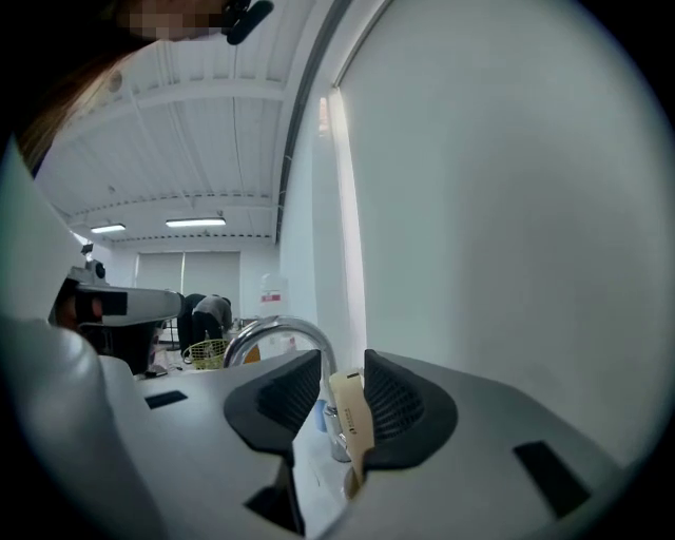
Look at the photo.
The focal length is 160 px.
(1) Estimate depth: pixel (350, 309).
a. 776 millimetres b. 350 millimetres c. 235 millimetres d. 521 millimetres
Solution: d.
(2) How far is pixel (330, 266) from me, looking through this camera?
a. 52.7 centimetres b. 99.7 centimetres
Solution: a.
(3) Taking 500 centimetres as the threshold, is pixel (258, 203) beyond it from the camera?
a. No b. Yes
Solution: a.
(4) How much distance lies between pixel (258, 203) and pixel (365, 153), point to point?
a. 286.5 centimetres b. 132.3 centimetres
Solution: a.
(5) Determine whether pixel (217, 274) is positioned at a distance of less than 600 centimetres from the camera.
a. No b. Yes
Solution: b.
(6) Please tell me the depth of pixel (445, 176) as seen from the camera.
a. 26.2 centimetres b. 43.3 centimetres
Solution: a.
